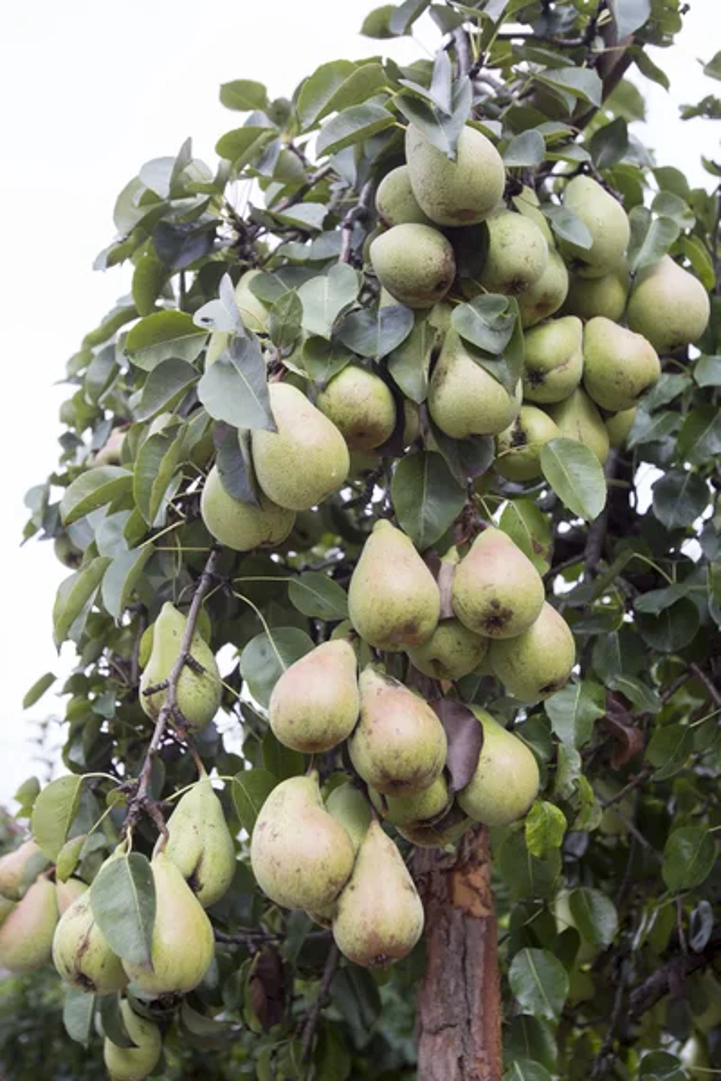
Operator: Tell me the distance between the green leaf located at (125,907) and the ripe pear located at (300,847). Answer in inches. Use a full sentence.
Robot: The actual distance between the green leaf located at (125,907) and the ripe pear located at (300,847) is close to 4.9 inches.
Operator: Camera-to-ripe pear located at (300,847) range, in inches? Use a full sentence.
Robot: Measured from the camera, the ripe pear located at (300,847) is 44.6 inches away.
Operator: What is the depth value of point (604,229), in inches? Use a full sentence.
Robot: Along the camera's viewing axis, point (604,229) is 56.4 inches out.
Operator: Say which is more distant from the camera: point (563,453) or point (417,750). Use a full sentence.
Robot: Depth comparison of point (563,453) and point (417,750): the farther is point (563,453).
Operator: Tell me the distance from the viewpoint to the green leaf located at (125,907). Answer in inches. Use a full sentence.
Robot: The camera sees the green leaf located at (125,907) at a depth of 44.0 inches.
